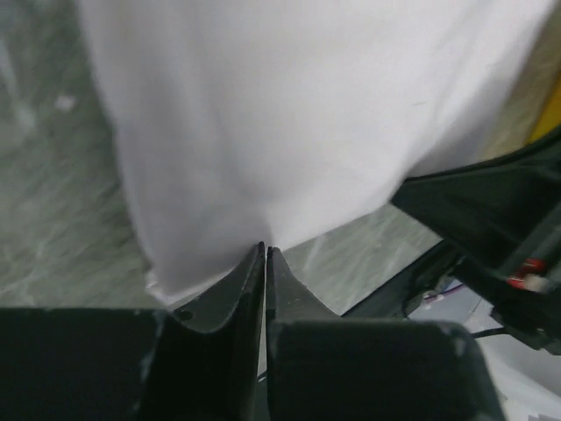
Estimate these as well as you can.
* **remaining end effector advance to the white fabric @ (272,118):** 3.6 cm
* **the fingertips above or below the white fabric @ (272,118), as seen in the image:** below
